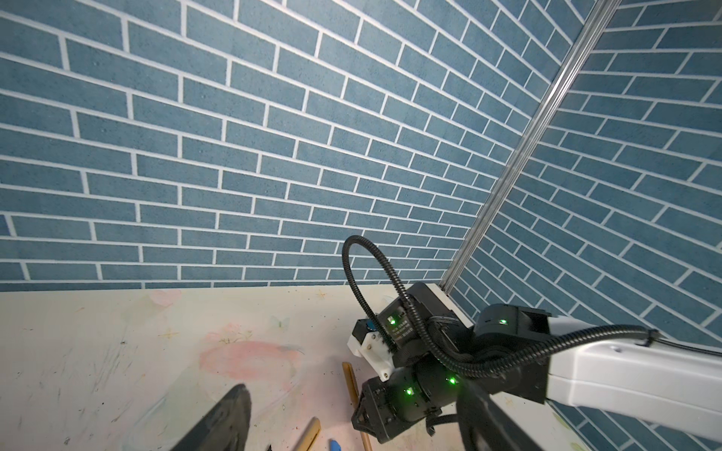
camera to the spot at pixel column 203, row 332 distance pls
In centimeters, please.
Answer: 45.1
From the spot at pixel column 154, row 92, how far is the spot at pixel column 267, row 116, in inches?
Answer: 6.3
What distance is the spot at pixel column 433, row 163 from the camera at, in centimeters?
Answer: 67.2
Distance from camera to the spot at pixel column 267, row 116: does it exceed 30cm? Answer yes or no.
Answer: yes
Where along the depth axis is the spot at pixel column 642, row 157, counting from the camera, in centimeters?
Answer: 57.6
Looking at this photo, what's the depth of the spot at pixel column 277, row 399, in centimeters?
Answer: 39.2
